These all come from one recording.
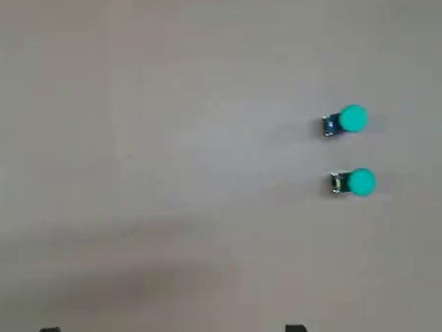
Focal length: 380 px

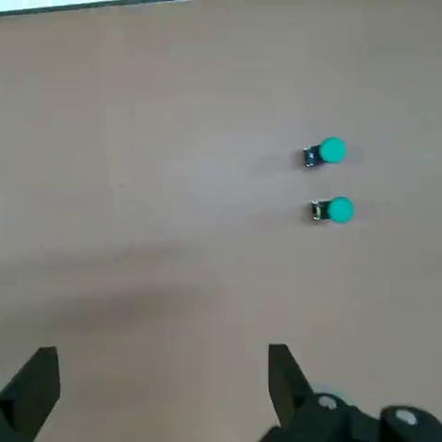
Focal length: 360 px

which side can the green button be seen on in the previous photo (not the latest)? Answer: right
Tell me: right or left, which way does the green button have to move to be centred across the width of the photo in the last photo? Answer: left
